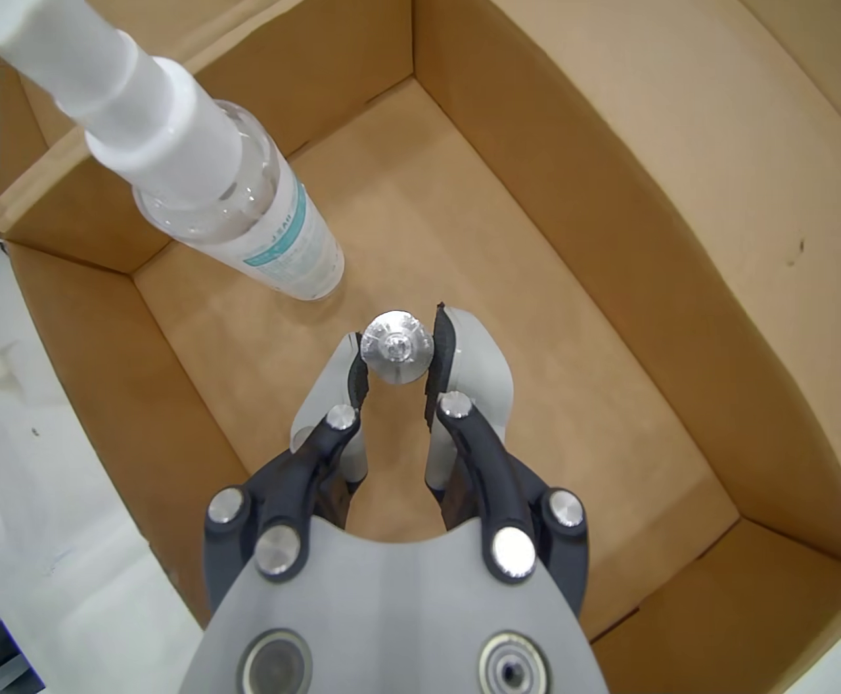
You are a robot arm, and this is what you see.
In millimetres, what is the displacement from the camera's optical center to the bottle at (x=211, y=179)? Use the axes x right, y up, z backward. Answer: -46, 35, -71
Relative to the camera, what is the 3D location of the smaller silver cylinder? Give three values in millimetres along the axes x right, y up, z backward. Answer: -4, -6, -109
